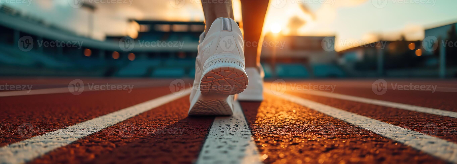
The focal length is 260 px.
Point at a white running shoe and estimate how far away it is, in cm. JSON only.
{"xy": [219, 70], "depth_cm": 43.0}
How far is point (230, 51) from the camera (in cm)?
44.4
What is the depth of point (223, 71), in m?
0.431
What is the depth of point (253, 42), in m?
0.608
